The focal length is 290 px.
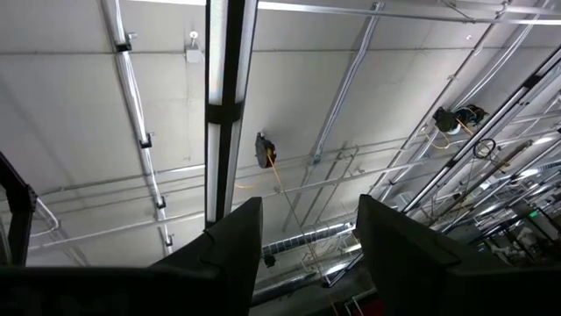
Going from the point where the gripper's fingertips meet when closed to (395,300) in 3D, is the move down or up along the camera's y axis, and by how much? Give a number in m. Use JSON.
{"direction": "down", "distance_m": 0.020}

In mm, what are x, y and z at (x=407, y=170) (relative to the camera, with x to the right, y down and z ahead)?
(1825, 155, 4109)

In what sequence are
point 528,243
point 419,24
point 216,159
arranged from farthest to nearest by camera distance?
1. point 528,243
2. point 419,24
3. point 216,159

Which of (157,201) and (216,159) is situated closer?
(216,159)

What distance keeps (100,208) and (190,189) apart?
0.791 metres

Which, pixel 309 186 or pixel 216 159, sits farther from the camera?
pixel 309 186

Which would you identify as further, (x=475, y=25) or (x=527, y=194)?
(x=527, y=194)

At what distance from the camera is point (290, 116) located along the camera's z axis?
250.8cm

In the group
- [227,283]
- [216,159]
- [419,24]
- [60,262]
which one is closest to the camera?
[227,283]

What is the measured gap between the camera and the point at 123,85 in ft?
5.925

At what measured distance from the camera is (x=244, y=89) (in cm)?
130.8

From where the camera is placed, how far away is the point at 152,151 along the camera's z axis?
226.0 cm

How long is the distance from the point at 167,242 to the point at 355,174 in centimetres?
242.6

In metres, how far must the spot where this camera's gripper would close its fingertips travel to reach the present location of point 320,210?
4.035

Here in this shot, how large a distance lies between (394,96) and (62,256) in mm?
3654

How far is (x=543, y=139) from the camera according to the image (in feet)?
13.388

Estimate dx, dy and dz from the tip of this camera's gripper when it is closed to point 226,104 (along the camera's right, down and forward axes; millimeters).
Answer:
(-264, -276, 1197)

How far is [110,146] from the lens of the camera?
2100mm

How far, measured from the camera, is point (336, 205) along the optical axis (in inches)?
162.78

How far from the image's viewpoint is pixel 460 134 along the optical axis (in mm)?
3640

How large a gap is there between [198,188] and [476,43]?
9.776ft

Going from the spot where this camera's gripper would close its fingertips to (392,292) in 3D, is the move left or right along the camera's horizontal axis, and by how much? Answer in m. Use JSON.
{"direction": "right", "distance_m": 0.021}

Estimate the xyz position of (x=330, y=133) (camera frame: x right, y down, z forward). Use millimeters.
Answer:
(492, -266, 2887)

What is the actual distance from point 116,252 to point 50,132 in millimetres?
1702

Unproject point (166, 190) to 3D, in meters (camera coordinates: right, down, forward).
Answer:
(-1.072, 0.288, 2.646)

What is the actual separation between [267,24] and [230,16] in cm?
90.7

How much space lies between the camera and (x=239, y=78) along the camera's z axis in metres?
1.237
